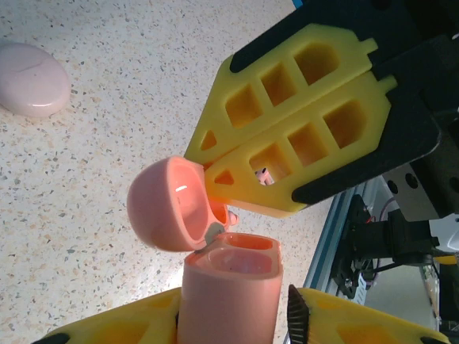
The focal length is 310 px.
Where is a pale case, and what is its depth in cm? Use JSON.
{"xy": [29, 79], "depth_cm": 20.2}
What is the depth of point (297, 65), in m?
0.085
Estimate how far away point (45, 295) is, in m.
0.202
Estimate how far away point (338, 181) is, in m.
0.082
